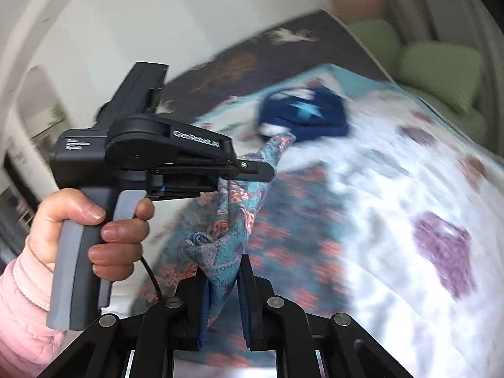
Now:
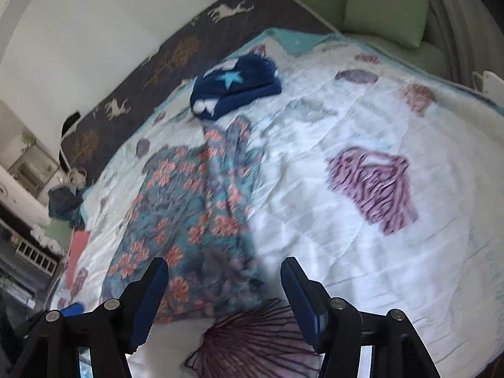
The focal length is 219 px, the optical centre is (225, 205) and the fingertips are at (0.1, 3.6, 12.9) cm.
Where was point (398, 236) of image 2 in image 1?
[464, 303]
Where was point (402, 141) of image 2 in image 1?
[464, 214]
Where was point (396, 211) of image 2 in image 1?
[462, 280]
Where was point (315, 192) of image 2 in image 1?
[406, 255]
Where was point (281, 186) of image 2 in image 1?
[376, 243]
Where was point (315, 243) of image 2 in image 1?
[407, 305]
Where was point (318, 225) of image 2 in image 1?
[410, 288]
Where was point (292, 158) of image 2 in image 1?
[383, 215]
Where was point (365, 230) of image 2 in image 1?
[443, 296]
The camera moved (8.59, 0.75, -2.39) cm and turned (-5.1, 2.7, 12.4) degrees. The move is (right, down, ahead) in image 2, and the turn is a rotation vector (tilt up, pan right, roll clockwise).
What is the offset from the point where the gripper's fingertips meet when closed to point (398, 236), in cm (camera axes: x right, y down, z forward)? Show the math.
Same point in image 1: (464, 303)
Lens distortion: too large to triangulate
Estimated depth ≈ 11.9 cm
Right of the camera ≈ 12.4 cm
Down from the camera ≈ 2.2 cm
Offset = (right, down, depth) - fingertips = (12.4, 2.2, 11.9) - (0.1, 3.6, 12.9) = (12.3, -1.4, -1.0) cm
Between the fingers? no
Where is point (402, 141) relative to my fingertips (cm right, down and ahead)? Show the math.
Same point in image 1: (464, 214)
Lens distortion: too large to triangulate
Estimated depth ≈ 17.7 cm
Right of the camera ≈ 19.9 cm
Down from the camera ≈ -7.1 cm
Offset = (right, down, depth) - fingertips = (19.9, -7.1, 17.7) - (0.1, 3.6, 12.9) = (19.8, -10.7, 4.8) cm
Between the fingers? no
